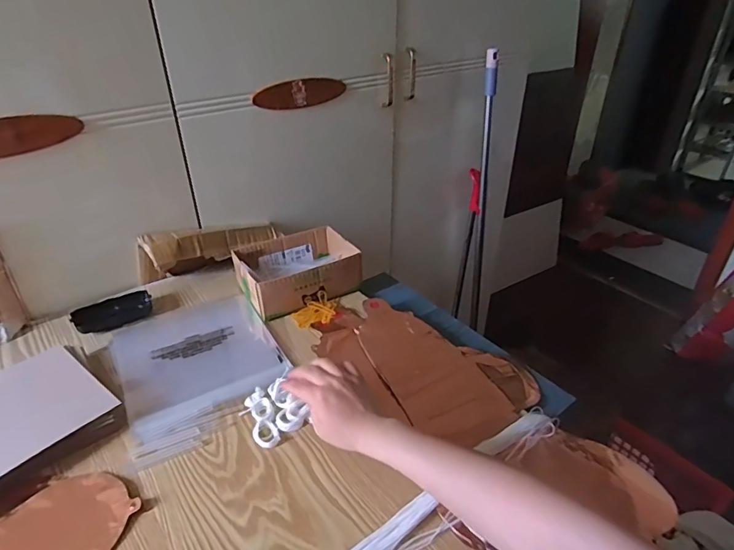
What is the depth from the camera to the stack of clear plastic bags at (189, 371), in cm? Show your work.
Edge pixels: (129, 430), (290, 365)
Real span across the view ≈ 24.7 cm
Span in the image = √((290 − 129)² + (430 − 365)²) = 174 px
Focal length ≈ 470 px
Distance from the camera = focal length × real span / span in the image = 470 × 24.7 / 174 = 66.7 cm
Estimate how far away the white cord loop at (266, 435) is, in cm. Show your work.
Edge pixels: (266, 419), (266, 448)
Real span across the view ≈ 3.4 cm
Span in the image = 448 − 419 = 29 px
Distance from the camera = focal length × real span / span in the image = 470 × 3.4 / 29 = 55.1 cm
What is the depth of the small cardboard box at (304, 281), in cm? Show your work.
Edge pixels: (241, 290), (360, 251)
Real span across the view ≈ 20.9 cm
Span in the image = √((360 − 241)² + (290 − 251)²) = 125 px
Distance from the camera = focal length × real span / span in the image = 470 × 20.9 / 125 = 78.6 cm
